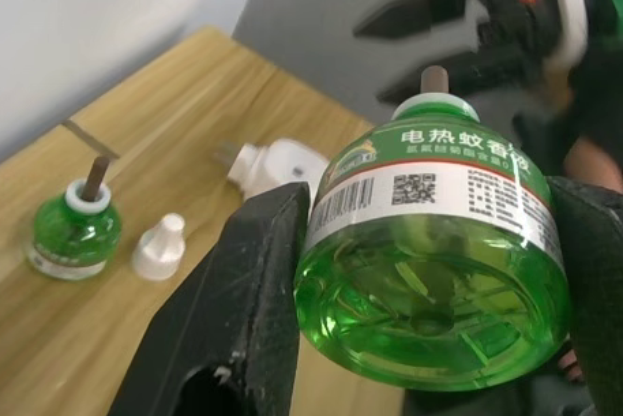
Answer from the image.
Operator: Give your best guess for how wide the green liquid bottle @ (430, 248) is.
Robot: 4.8 centimetres
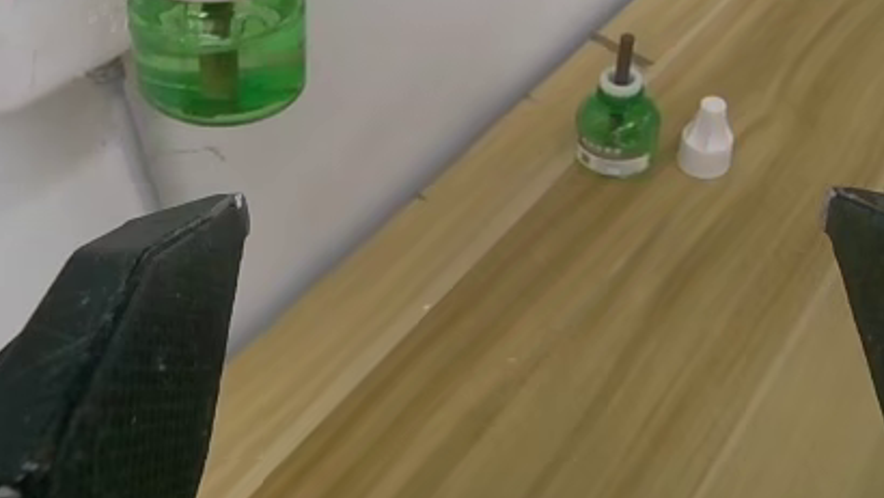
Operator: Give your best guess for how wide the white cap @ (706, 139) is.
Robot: 2.6 centimetres
